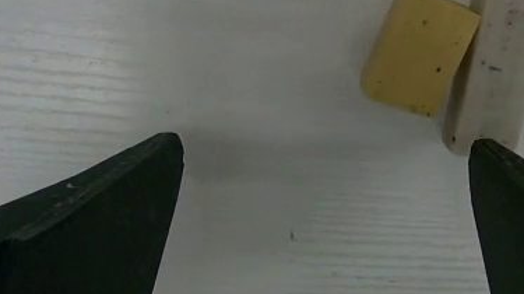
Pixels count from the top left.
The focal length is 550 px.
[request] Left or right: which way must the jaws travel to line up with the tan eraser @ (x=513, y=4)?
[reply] Right.
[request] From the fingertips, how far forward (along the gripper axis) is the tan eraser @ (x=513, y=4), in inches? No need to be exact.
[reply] 1 in.
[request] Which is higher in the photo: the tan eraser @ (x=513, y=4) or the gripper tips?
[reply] The tan eraser @ (x=513, y=4).
